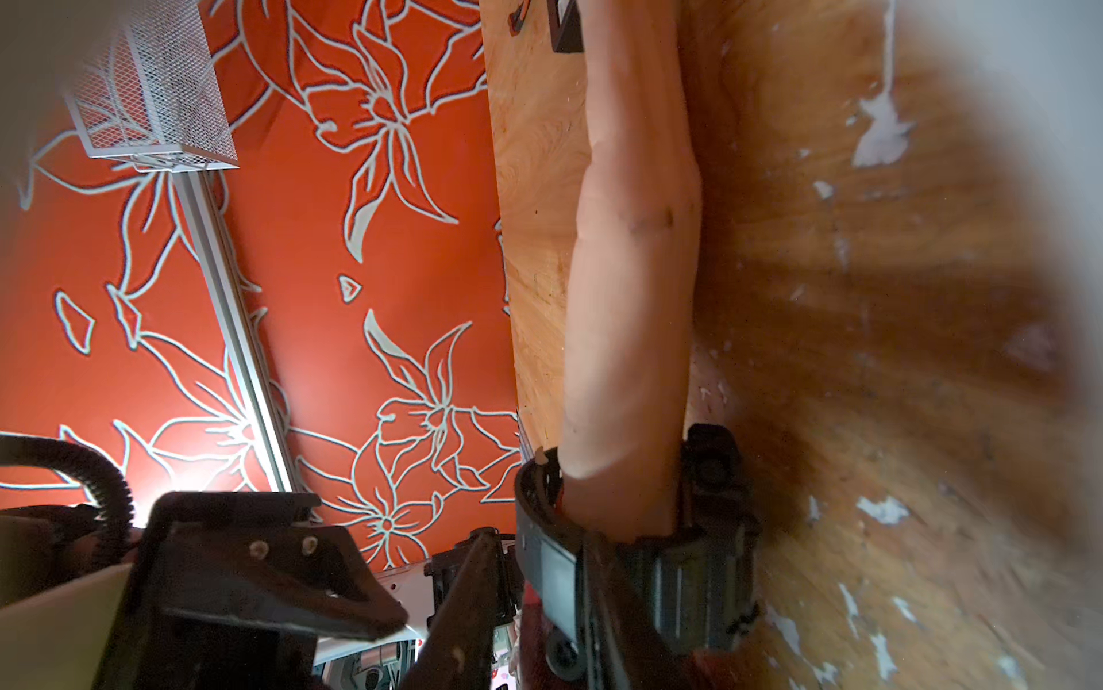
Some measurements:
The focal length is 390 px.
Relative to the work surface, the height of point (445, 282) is 0.098 m.
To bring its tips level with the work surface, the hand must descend 0.076 m.
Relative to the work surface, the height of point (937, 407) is 0.000 m.
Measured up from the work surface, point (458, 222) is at 0.064 m.
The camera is 0.088 m above the work surface.
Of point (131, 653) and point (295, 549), point (131, 653) is higher.
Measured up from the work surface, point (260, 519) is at 0.182 m.
